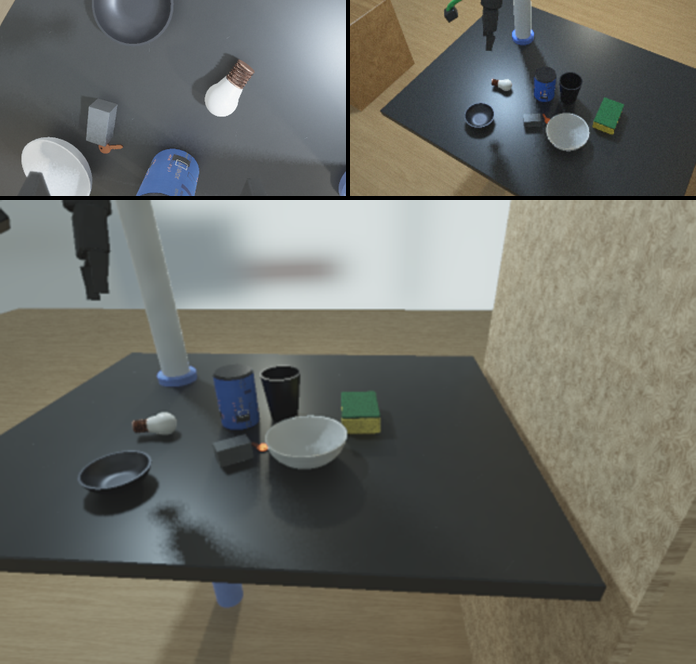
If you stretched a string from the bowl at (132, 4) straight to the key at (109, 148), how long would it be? 22.2 cm.
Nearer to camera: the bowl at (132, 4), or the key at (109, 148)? The bowl.
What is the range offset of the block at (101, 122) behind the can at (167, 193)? 6.5 cm.
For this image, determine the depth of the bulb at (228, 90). 33.1 cm.
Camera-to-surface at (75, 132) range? 44.0 cm.
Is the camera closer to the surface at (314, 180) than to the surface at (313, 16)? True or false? False.
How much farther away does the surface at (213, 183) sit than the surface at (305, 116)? 6.6 cm.
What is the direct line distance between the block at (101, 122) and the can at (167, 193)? 13.8 cm.
